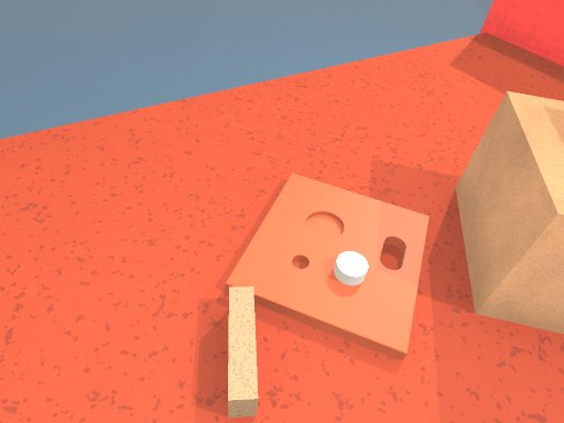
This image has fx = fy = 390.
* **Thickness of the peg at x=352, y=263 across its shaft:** 2cm
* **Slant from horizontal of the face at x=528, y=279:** 90 deg
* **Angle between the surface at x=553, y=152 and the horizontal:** 0 deg
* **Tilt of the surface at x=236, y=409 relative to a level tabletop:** 90 deg
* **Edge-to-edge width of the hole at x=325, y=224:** 3cm
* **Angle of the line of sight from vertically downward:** 45 deg
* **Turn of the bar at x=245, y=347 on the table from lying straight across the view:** 85 deg
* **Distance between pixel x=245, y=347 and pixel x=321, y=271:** 8cm
